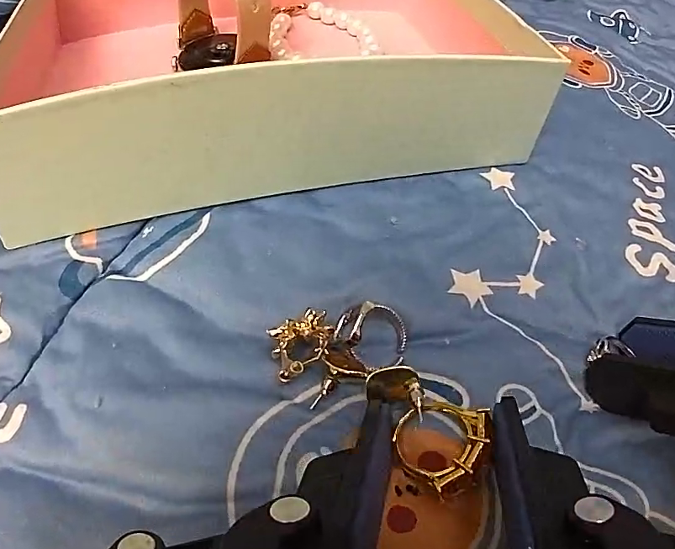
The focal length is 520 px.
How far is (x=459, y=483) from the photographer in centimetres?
11.1

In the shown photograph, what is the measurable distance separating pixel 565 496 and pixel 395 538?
41 millimetres

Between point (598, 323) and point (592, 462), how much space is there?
0.163ft

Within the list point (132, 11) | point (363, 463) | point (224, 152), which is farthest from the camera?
point (132, 11)

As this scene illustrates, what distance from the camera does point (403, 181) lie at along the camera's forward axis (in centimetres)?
17.9

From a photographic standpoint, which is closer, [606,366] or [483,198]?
[606,366]

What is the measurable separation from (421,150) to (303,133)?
44mm

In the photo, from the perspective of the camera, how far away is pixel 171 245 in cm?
15.3

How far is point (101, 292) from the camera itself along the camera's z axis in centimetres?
14.0

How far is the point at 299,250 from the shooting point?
6.12 inches

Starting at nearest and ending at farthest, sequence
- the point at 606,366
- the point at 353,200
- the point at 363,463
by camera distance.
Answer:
the point at 363,463 → the point at 606,366 → the point at 353,200

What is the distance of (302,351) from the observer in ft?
0.434

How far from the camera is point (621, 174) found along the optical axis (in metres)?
0.197

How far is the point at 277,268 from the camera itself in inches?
5.91

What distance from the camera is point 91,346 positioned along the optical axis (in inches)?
5.06

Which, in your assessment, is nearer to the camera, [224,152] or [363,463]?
[363,463]

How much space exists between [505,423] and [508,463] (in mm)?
14

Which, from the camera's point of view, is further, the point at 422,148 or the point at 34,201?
the point at 422,148

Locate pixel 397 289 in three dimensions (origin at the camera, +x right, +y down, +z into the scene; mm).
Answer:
(17, 4, 149)

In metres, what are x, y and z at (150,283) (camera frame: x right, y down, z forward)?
(-0.055, 0.003, 0.144)

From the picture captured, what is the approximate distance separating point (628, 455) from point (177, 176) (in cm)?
15.2

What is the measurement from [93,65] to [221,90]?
133 mm

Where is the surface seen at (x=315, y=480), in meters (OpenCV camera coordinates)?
(-0.005, 0.040, 0.095)
